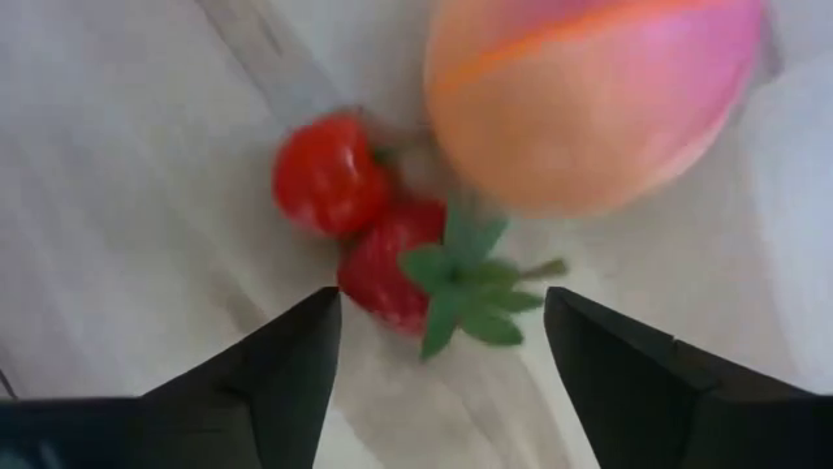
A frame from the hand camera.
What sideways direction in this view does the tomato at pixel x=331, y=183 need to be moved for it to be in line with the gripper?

right

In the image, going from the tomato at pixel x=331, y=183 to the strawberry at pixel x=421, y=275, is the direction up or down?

down

